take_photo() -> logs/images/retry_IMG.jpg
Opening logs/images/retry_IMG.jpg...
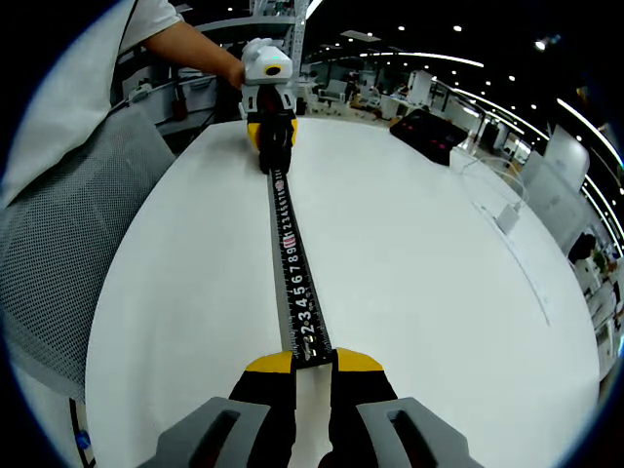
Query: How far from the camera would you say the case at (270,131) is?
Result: around 249 millimeters
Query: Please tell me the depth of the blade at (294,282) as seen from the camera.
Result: around 154 millimeters
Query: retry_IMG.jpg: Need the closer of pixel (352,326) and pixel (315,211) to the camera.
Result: pixel (352,326)
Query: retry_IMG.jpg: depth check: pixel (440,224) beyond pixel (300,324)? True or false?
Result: true
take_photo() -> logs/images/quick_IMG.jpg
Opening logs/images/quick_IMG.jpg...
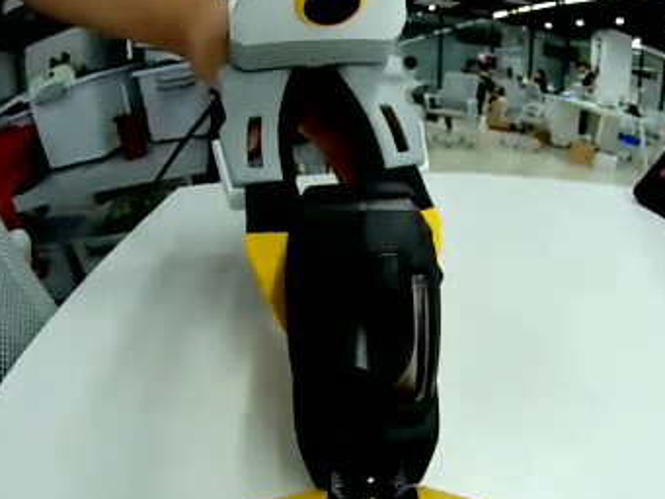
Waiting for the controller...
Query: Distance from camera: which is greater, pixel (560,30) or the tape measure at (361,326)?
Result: pixel (560,30)
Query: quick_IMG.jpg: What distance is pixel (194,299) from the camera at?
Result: around 252 millimeters
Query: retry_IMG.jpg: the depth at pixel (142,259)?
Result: around 155 millimeters
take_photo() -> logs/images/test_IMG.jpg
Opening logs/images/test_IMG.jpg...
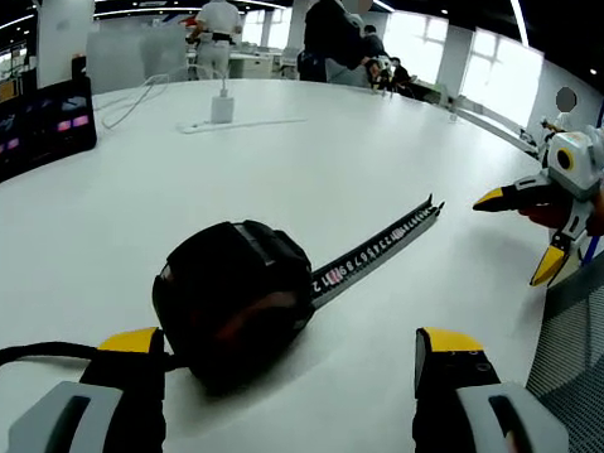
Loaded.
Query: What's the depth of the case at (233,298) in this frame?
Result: around 102 millimeters
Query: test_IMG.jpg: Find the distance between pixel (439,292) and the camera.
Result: around 229 millimeters
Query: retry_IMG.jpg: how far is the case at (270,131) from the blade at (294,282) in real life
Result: around 216 millimeters
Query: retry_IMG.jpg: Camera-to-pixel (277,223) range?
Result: around 203 millimeters
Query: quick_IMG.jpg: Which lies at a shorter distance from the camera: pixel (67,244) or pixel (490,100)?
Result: pixel (67,244)
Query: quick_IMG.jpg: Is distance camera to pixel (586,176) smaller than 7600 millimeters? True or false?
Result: true
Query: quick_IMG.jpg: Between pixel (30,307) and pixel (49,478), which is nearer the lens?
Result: pixel (49,478)
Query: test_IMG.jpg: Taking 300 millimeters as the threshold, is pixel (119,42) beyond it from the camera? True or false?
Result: true
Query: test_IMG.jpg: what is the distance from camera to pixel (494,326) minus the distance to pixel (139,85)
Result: around -597 millimeters
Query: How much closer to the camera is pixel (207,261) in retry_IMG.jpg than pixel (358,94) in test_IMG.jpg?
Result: 1034 millimeters
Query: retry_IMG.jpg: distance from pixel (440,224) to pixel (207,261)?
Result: around 276 millimeters
